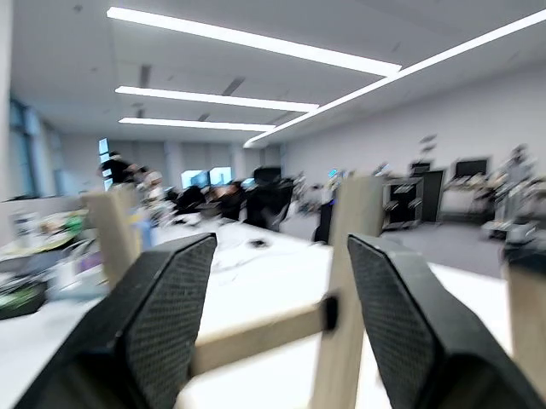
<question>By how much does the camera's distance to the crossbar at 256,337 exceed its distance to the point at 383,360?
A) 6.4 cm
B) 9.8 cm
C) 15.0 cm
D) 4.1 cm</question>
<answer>B</answer>
